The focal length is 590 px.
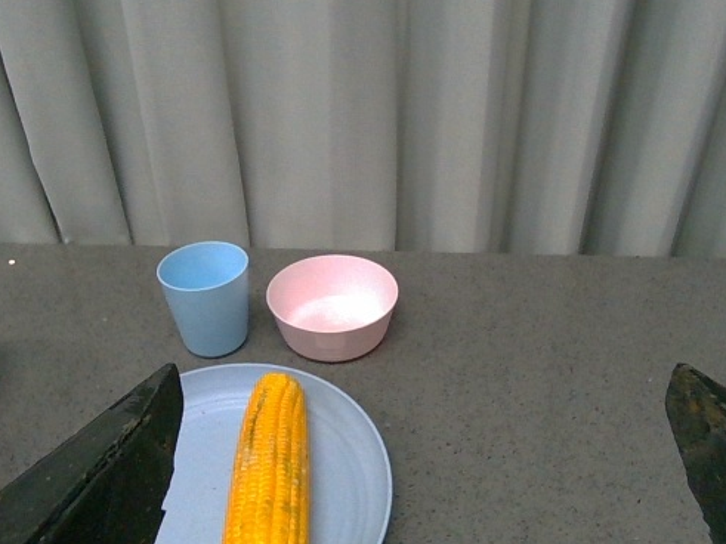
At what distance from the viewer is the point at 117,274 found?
2.137 ft

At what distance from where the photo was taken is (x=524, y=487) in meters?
0.419

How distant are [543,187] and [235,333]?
0.380 m

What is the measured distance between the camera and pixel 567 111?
0.612 m

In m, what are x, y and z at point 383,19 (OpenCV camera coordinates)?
(0.020, -0.246, 0.562)

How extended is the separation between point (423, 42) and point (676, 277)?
14.70 inches

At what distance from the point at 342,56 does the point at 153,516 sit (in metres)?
0.532

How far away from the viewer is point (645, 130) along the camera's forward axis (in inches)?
24.58

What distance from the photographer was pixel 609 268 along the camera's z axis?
2.164ft

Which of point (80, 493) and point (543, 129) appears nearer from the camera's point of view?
point (80, 493)

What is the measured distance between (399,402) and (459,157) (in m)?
0.283

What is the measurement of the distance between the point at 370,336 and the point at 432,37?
11.96 inches

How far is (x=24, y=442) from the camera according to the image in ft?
1.503

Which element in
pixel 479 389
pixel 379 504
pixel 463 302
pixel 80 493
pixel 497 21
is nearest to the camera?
pixel 80 493

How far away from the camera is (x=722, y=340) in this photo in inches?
21.71

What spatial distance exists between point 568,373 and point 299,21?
1.336ft

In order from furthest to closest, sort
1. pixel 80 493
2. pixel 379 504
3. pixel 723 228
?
pixel 723 228 → pixel 379 504 → pixel 80 493

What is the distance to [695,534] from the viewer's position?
1.268 ft

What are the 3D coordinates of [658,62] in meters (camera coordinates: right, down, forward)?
(0.302, -0.213, 0.587)

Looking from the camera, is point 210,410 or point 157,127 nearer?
point 210,410

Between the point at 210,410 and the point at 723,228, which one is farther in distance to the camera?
the point at 723,228

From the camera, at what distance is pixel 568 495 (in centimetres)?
41.1

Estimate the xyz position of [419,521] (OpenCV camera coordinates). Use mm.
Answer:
(37, 166, 398)
